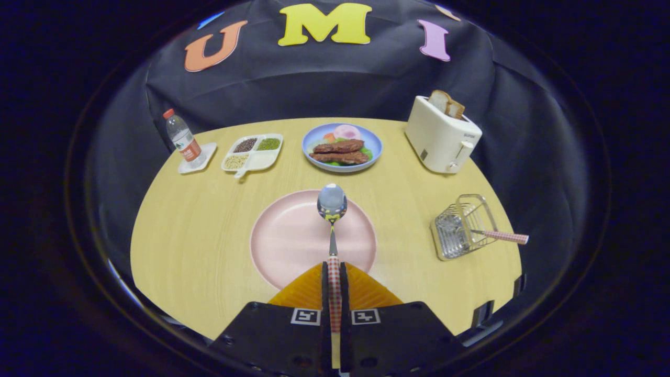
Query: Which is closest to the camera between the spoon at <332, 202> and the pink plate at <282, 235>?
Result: spoon
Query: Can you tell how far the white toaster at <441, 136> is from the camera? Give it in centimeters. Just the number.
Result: 31
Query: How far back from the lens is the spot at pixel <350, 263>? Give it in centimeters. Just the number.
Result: 25
